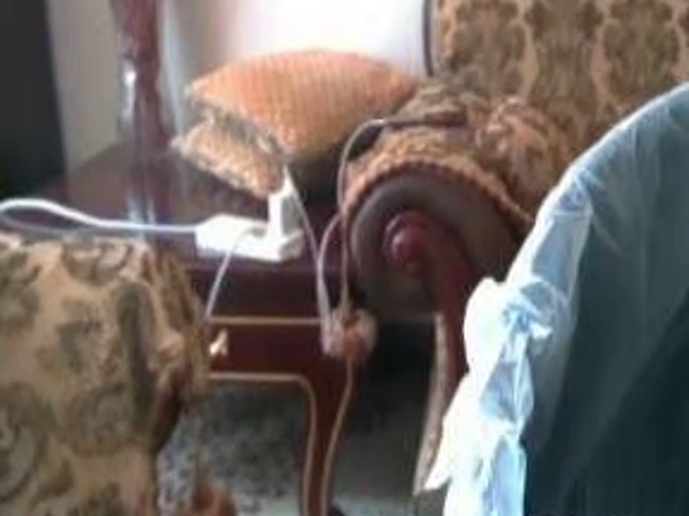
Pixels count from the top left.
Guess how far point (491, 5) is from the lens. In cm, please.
Around 180.4 centimetres

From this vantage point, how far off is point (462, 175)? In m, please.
Around 1.326 metres

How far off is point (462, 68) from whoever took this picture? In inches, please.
Around 72.2 inches

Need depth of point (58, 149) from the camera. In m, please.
Around 2.387 metres

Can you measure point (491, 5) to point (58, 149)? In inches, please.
Around 52.5 inches

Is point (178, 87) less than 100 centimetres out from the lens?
No

